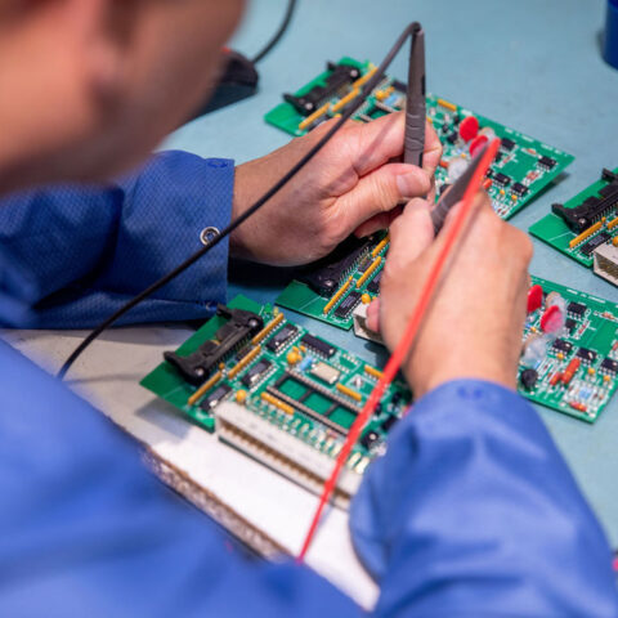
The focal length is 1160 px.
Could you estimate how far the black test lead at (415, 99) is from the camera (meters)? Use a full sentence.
Measured from the camera, the black test lead at (415, 99) is 0.856 m away.
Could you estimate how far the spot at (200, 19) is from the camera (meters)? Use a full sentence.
Measured from the camera, the spot at (200, 19) is 0.617 m away.
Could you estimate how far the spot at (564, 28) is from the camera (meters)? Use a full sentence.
Measured from the camera, the spot at (564, 28) is 1.190 m away.
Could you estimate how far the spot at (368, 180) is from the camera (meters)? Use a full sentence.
Measured from the camera, the spot at (368, 180) is 0.900 m away.
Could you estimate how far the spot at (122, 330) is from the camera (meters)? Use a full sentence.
Measured from the camera, the spot at (122, 330) is 0.903 m away.
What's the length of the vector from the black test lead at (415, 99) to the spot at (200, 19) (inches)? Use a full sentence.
A straight line from the black test lead at (415, 99) to the spot at (200, 19) would be 10.8 in long.
